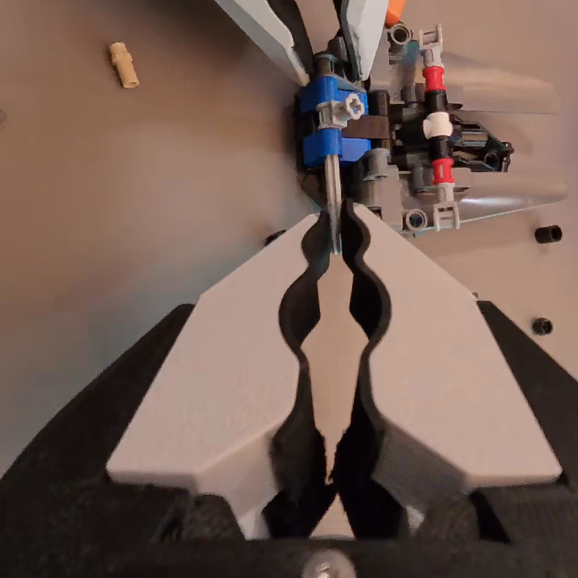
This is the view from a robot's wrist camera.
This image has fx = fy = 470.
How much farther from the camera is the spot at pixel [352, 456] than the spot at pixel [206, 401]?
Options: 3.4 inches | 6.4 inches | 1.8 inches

3.4 inches

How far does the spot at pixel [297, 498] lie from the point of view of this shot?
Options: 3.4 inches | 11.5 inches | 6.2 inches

6.2 inches

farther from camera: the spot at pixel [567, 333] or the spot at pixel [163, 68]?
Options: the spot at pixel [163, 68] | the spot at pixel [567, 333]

the spot at pixel [567, 333]

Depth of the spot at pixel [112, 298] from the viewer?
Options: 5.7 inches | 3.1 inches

5.7 inches

